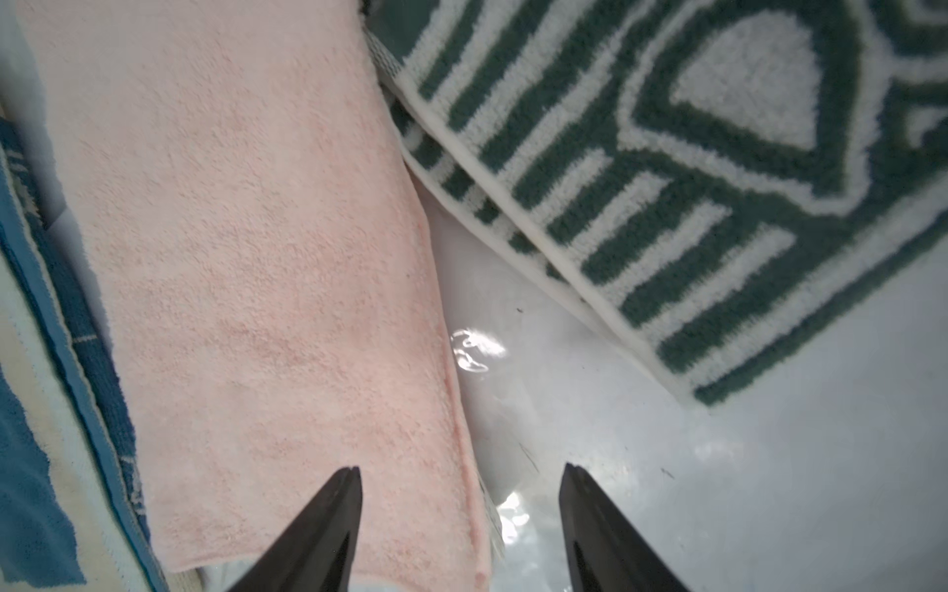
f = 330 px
I'm teleoperating. How do I nudge the gripper in its own frame to get to the pink towel at (256, 256)?
[A] right: 9.2 cm, down: 3.8 cm, forward: 7.3 cm
[B] right: 9.2 cm, up: 3.8 cm, forward: 7.3 cm
[C] left: 9.2 cm, up: 3.8 cm, forward: 7.3 cm
[D] left: 9.2 cm, down: 3.8 cm, forward: 7.3 cm
Answer:
[C] left: 9.2 cm, up: 3.8 cm, forward: 7.3 cm
